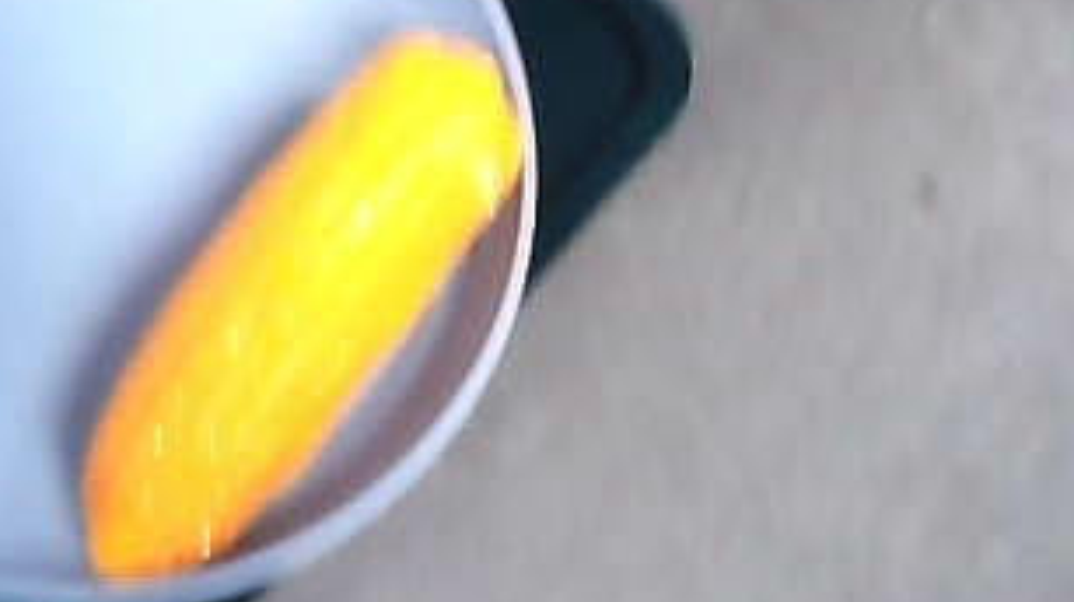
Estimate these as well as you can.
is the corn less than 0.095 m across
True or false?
True
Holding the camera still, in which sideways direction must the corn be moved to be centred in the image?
Right
